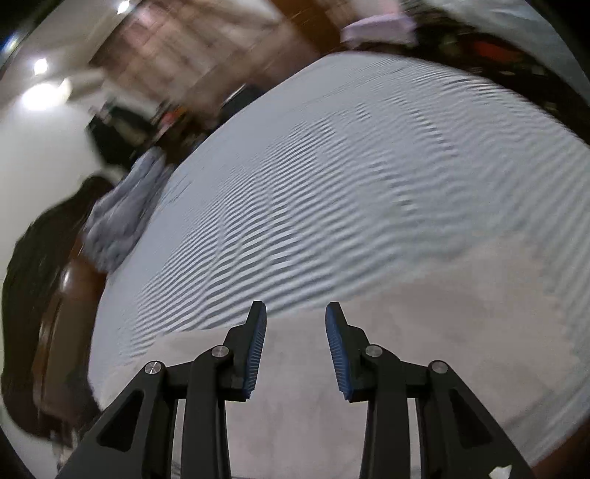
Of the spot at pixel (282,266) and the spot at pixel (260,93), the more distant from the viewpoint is the spot at pixel (260,93).
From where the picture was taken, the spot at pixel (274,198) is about 38.2 cm away.
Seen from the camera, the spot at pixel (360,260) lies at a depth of 23.0 cm.
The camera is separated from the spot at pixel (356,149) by 32.8 cm.
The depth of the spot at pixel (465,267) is 15.9 cm.
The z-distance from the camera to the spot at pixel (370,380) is 6.6 cm.
